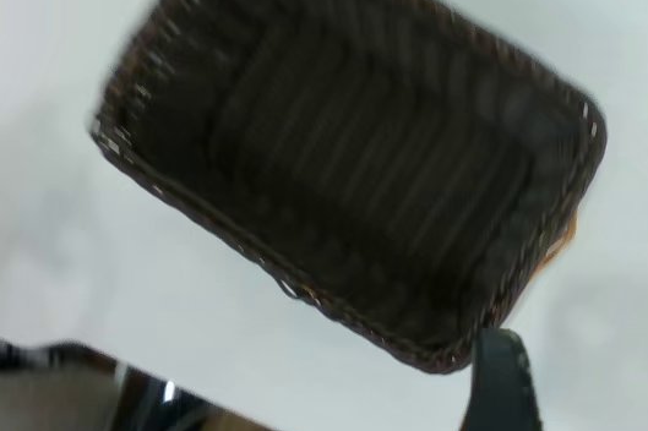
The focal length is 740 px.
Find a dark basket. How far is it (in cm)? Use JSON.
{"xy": [355, 136], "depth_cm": 59.3}
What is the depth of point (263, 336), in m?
0.604
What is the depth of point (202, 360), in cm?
61.2
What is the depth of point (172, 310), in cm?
62.2
